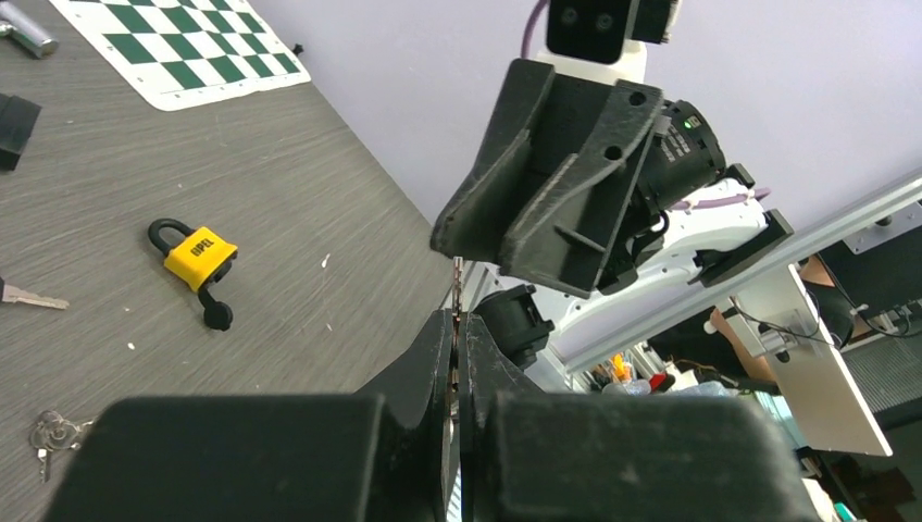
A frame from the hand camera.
Which way does the thin metal key at (x=11, y=294) slide in the picture if it's pulled away from the yellow padlock, left or right?
left
If someone pokes the left side of the yellow padlock from the camera's perspective, does it slide closer or farther with respect to the thin metal key at (x=11, y=294)?
farther
